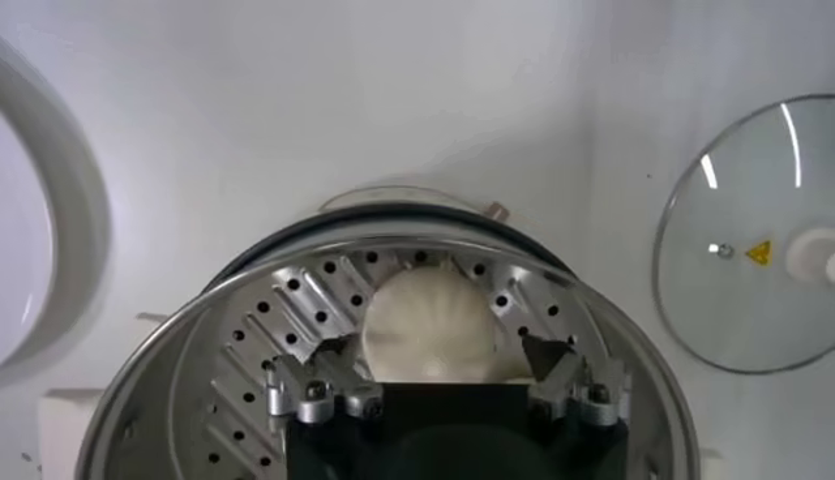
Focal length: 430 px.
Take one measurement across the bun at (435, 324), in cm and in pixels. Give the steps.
Physical size ≈ 7.5 cm
Opposite edges: (363, 324), (493, 324)
Apparent size = 493 − 363 = 130 px
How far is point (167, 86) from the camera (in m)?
0.344
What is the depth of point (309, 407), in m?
0.139
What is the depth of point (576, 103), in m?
0.383
